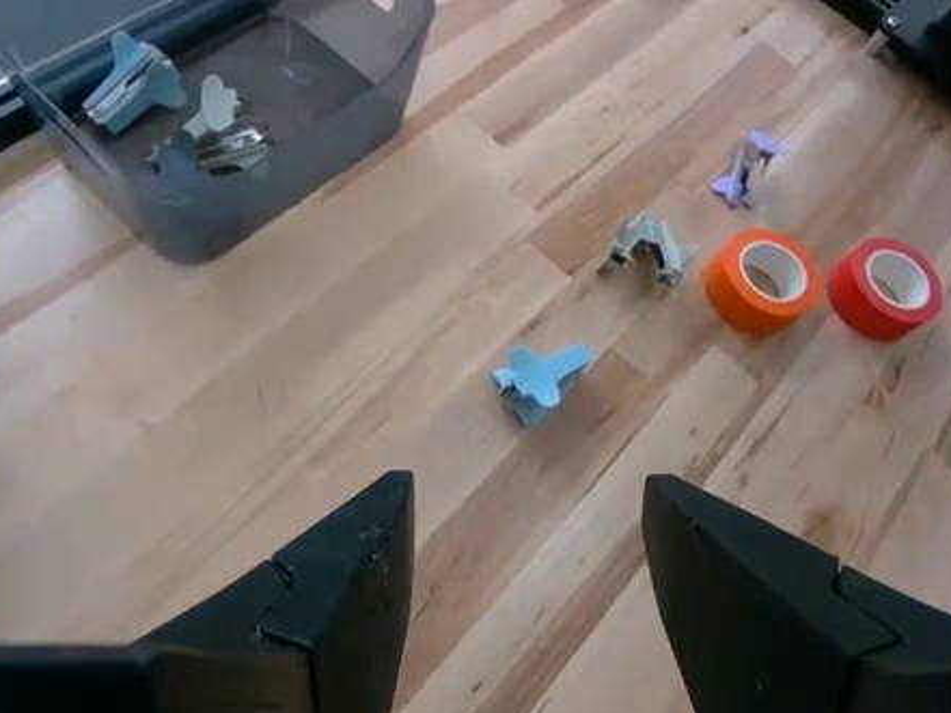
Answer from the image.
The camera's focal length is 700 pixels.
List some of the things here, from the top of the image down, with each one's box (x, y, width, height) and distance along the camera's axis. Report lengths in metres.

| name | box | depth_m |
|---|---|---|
| blue clip | [82, 32, 106, 102] | 0.392 |
| blue clip | [712, 129, 75, 78] | 0.454 |
| gray clip | [606, 213, 91, 73] | 0.418 |
| orange tape roll | [703, 228, 119, 108] | 0.430 |
| orange tape roll | [828, 239, 117, 101] | 0.443 |
| blue clip | [494, 345, 99, 82] | 0.358 |

